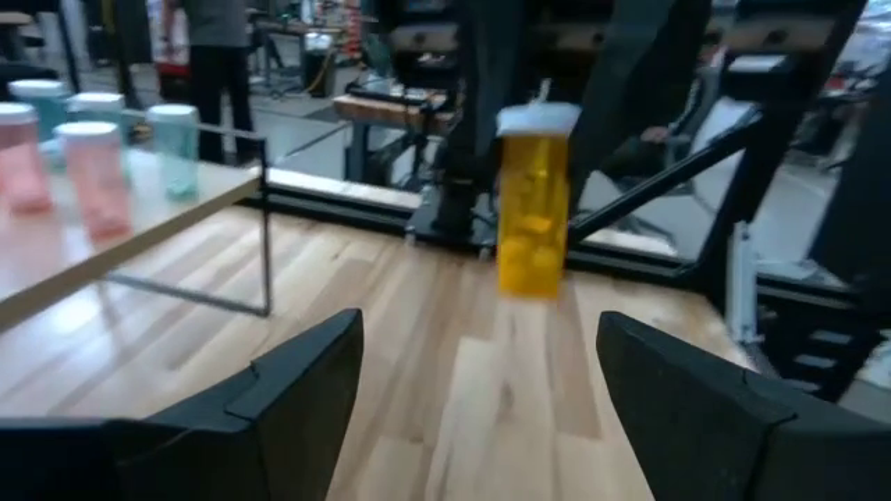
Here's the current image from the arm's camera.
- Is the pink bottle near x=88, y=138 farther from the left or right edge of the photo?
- right
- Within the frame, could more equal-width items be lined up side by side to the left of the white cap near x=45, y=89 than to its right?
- no
